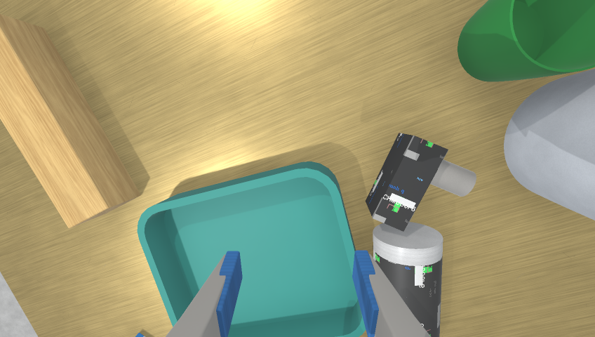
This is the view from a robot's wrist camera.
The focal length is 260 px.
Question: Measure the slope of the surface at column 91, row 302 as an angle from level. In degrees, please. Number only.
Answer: 0

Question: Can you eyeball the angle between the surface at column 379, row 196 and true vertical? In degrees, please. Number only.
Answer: 1

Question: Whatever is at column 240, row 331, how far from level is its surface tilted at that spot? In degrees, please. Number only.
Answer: 90

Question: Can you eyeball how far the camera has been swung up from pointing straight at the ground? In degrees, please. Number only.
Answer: 13

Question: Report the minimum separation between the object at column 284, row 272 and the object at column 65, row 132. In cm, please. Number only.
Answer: 3.0

